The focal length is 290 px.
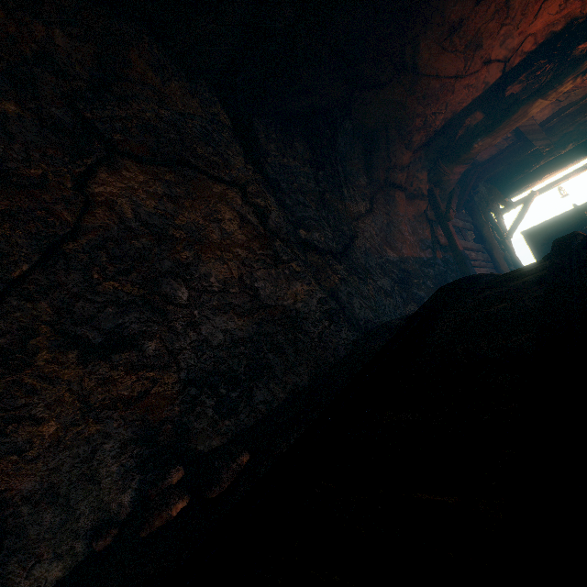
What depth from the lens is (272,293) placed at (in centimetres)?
366

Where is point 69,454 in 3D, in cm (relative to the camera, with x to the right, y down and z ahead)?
(-184, 132, 240)

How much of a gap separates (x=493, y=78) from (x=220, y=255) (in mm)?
6448

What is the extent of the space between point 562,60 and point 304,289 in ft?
21.6

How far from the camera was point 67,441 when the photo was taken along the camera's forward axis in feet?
7.96

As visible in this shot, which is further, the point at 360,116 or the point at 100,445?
the point at 360,116

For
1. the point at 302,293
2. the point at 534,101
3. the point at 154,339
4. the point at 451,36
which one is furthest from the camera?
the point at 534,101

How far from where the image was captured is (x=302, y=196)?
4961 mm

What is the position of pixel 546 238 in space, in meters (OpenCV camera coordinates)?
(4.37, -0.96, 5.07)

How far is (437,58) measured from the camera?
4996 mm

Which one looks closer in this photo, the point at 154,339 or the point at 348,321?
the point at 154,339

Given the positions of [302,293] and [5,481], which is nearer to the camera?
[5,481]

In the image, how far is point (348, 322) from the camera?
372 cm

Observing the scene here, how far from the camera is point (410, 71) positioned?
5137mm

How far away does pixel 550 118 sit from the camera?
23.4 ft

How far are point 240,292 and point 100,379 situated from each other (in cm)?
164

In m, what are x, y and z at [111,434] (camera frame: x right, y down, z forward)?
(-1.66, 1.28, 2.68)

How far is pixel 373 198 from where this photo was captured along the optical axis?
6637 millimetres

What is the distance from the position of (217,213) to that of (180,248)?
73 centimetres

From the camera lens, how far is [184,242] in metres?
3.41

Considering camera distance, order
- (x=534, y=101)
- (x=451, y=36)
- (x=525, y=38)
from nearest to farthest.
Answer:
(x=451, y=36) → (x=525, y=38) → (x=534, y=101)

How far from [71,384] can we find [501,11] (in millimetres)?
7558

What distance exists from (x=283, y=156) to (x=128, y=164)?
9.16 feet
